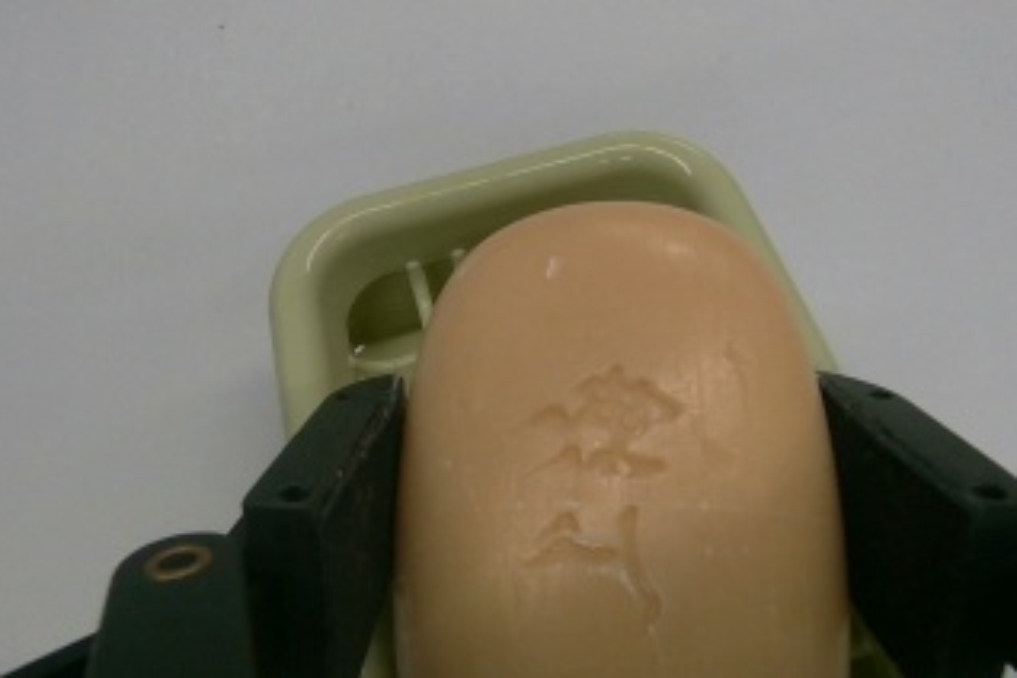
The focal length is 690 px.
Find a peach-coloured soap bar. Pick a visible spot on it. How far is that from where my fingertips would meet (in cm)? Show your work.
Where the fingertips would meet: pixel (594, 423), depth ≈ 11.2 cm
Peach-coloured soap bar: pixel (622, 612), depth ≈ 6.7 cm
Forward = object depth − fingertip depth = 6.7 − 11.2 = -4.5 cm
Right of the fingertips ≈ -0.2 cm
Down from the fingertips ≈ 1.6 cm
Distance = √(forward² + right² + down²) = √((-4.5)² + (-0.2)² + 1.6²) = 4.8 cm
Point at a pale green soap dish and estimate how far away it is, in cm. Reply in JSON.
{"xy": [369, 263], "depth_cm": 12.5}
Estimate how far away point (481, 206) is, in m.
0.12
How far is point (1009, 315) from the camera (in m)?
0.14
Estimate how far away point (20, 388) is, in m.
0.15
